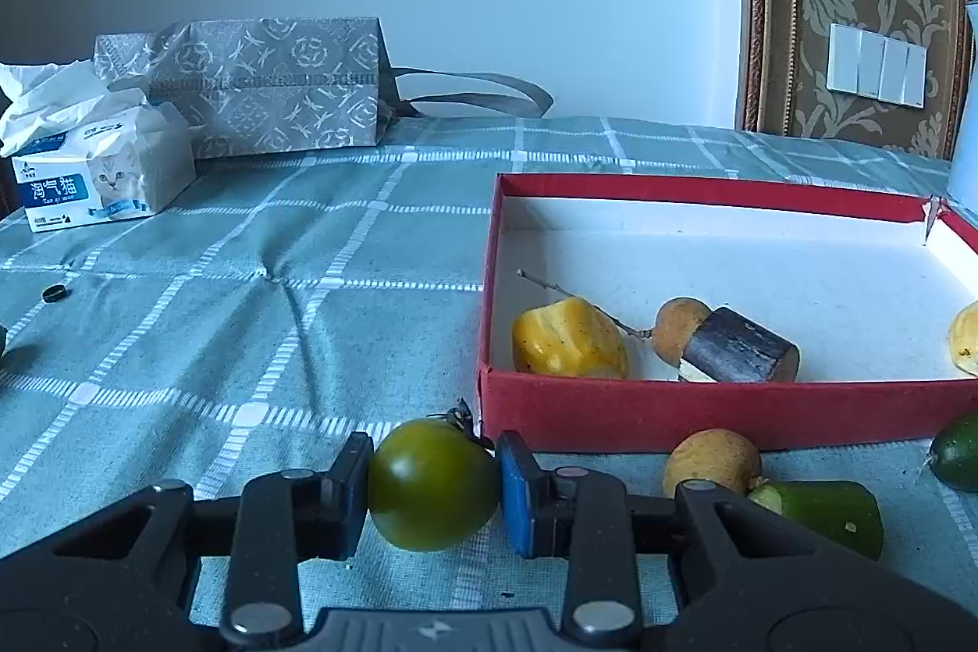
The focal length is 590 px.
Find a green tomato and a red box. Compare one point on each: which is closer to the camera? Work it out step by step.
Green tomato: pixel (433, 486), depth: about 12.8 cm
Red box: pixel (559, 415), depth: about 17.8 cm
Compare the depths: 12.8 < 17.8
Closer: green tomato
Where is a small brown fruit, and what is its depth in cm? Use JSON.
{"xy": [681, 316], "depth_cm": 21.1}
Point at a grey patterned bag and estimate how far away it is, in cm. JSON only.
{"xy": [251, 83], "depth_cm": 48.6}
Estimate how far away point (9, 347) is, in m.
0.260
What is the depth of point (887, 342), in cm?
22.3
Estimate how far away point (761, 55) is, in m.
0.585
